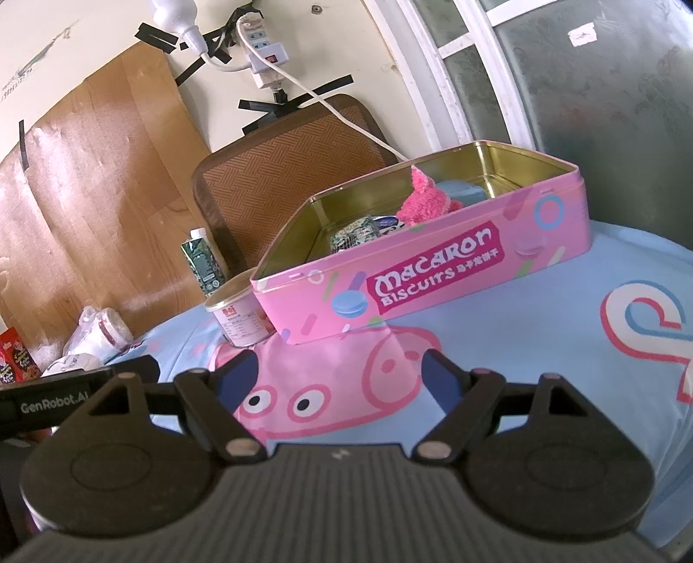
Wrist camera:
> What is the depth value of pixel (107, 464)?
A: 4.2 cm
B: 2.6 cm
A
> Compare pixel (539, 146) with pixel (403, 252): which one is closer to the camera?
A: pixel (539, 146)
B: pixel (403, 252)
B
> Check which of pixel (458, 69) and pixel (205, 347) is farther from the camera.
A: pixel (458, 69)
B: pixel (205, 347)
A
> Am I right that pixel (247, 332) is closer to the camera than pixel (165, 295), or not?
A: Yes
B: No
A
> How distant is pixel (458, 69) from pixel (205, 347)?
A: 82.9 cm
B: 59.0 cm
B
